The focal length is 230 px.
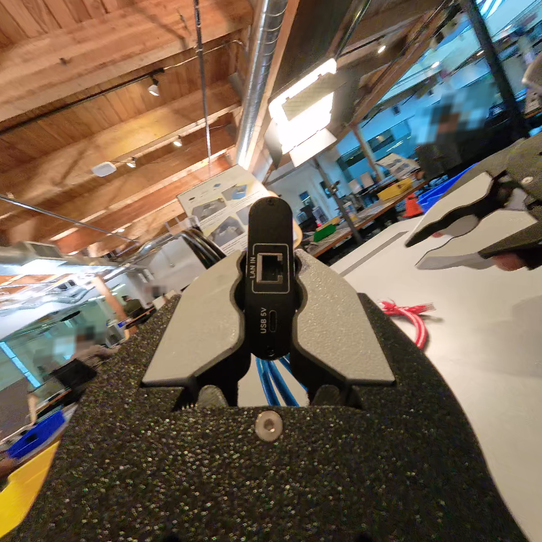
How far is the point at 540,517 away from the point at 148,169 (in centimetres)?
526.8

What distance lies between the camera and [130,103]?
2901mm

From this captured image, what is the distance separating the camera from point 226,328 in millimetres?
78

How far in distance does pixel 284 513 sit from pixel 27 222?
5720 millimetres

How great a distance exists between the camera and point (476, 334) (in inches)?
10.31

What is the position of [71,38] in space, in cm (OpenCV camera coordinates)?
(-166.6, -194.7, 189.9)

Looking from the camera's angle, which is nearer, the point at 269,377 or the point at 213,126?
the point at 269,377

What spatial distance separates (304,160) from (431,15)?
6.339 meters

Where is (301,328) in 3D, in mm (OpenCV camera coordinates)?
(10, 20, 78)

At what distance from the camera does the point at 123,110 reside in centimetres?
293.7

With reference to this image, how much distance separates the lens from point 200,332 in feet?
0.250

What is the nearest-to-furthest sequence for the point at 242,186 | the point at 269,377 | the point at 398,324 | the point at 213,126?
the point at 269,377 → the point at 398,324 → the point at 242,186 → the point at 213,126

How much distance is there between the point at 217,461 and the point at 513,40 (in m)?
7.268

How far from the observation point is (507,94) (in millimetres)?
1120

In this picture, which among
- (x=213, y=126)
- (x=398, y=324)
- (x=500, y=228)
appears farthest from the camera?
(x=213, y=126)

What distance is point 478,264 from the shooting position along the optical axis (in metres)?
0.225

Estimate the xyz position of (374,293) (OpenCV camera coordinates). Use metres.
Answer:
(0.223, 0.047, 0.489)

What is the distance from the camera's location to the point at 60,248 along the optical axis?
4.989 m

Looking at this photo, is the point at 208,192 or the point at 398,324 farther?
the point at 208,192

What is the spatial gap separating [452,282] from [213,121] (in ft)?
15.985

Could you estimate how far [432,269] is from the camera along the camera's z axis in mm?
236

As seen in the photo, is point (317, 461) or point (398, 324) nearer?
point (317, 461)

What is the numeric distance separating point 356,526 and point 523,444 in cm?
22.1
